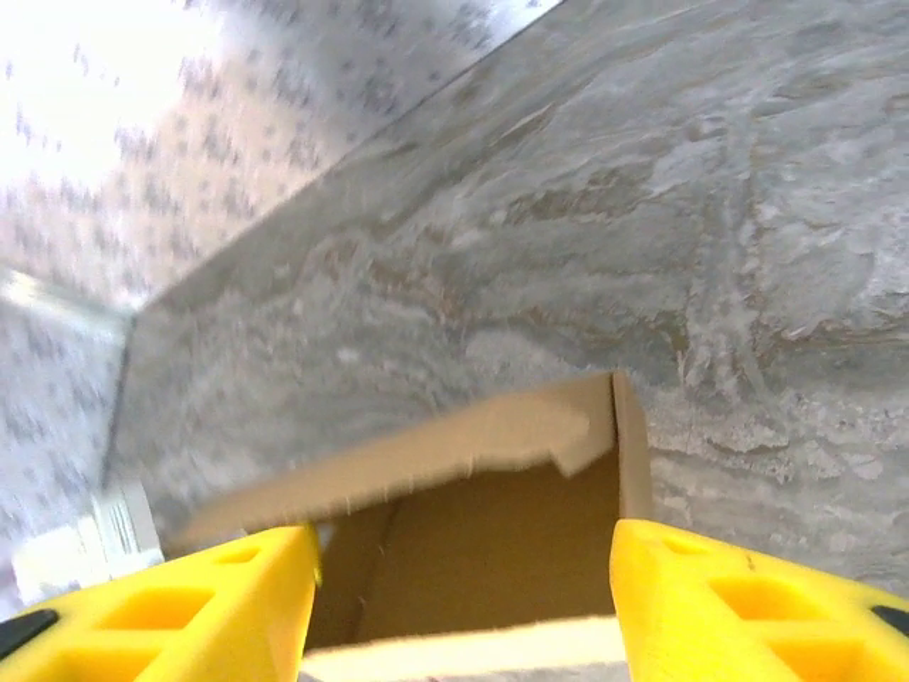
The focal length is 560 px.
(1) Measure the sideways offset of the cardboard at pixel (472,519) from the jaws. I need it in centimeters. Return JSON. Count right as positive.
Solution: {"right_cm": 1.0}
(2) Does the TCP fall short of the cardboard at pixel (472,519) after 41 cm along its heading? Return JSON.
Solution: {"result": false}
